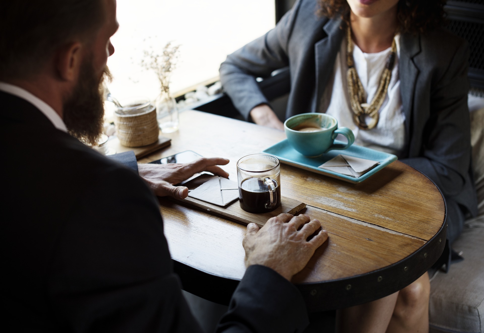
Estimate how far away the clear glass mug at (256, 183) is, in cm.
97.2
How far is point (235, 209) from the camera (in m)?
0.993
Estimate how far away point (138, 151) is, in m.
1.420
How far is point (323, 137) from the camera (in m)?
1.246
